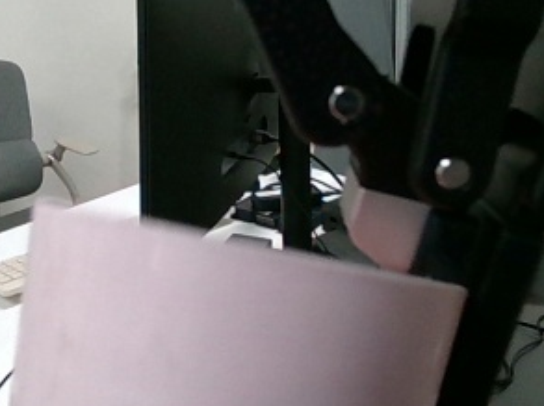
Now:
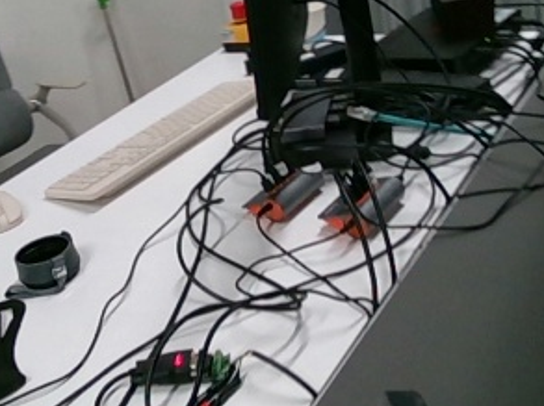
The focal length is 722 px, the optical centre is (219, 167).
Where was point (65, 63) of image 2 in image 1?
[96, 123]
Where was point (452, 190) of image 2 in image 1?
hidden
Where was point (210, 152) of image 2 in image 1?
hidden
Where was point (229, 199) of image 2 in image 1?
hidden
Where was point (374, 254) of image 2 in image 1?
out of view
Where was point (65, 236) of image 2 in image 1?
out of view
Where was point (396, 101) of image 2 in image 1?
hidden
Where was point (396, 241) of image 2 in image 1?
out of view
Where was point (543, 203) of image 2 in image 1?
out of view
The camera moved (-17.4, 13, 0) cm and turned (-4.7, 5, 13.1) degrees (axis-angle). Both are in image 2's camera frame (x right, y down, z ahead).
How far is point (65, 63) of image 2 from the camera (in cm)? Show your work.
In image 1: (96, 123)
Lens distortion: small
With the camera's turn undone = (96, 123) rotated by (4.7, -5, -13.1) degrees = (16, 99)
Shift in x = 16 - 65 = -49 px
Pixels from centre = 16 - 219 = -203 px
Depth = (focal length * move right - pixels from centre * move ahead) / shift = (722 * (-17.4) - (-203) * 0) / (-49) = (-12562.8 - 0) / (-49) = -12562.8 / (-49) = 256.4 cm
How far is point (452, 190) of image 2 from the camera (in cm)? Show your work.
In image 1: hidden, so can't triangulate
Depth ~ 84.4 cm
